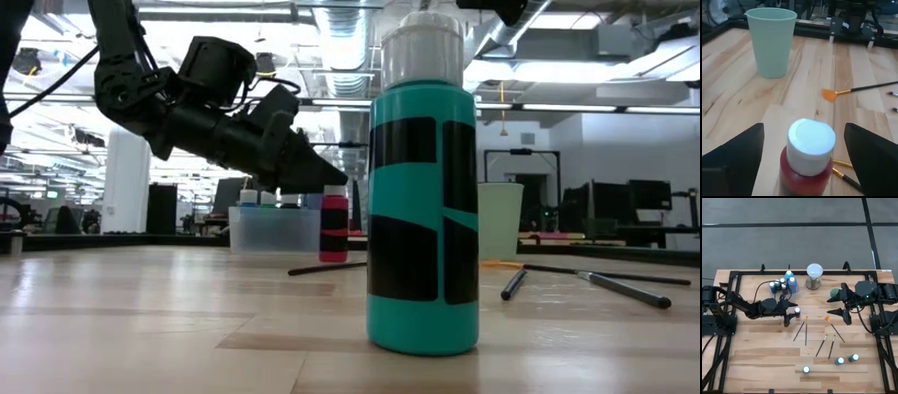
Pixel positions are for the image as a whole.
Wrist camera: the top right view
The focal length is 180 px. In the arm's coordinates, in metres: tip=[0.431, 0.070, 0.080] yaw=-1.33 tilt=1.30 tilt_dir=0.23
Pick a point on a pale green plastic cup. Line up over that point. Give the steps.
Pale green plastic cup: pixel (771, 41)
Spot straight below the gripper: (807, 130)
Offset right in the image ≈ -0.043 m
Offset up in the image ≈ 0.200 m
Image right, in the arm's axes = (cos(yaw), sin(yaw)) = (cos(-1.33), sin(-1.33)) = (0.238, -0.971)
Image up, in the arm's axes = (-sin(yaw), cos(yaw)) = (0.971, 0.238)
Move = offset right × image right + offset up × image up = -0.043 × (0.238, -0.971) + 0.200 × (0.971, 0.238) = (0.184, 0.089) m
Target = tip + move = (0.431, 0.070) + (0.184, 0.089) = (0.615, 0.159) m
Length of the move = √(0.184² + 0.089²) = 0.204 m
Lined up to begin with (within 0.02 m)? 0.204 ≥ 0.02, so no
